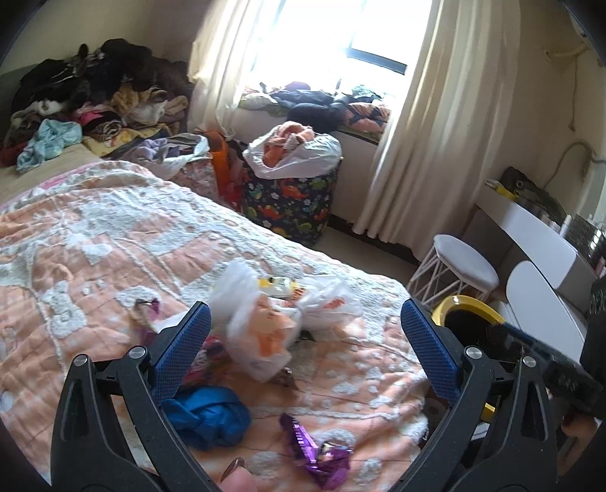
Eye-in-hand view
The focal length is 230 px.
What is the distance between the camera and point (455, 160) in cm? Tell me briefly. Somewhere near 104.3 cm.
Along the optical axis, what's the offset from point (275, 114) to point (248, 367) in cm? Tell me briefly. Roughly -125.9 cm.
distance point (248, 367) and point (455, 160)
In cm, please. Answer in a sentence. I get 136.7 cm.
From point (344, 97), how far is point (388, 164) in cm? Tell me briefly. Around 59.4 cm, point to point.
